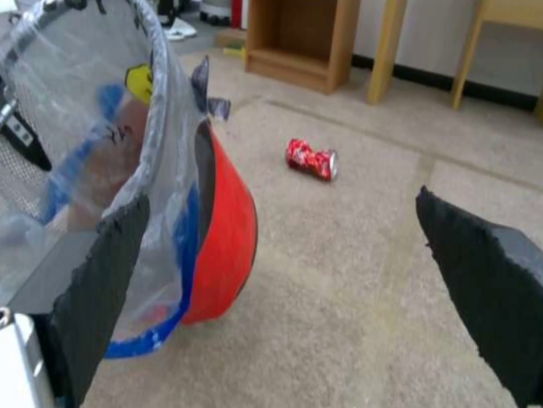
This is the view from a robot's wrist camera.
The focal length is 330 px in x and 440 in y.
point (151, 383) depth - 40.0 cm
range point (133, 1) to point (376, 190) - 66.2 cm
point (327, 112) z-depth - 117.7 cm
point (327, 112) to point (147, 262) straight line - 102.4 cm
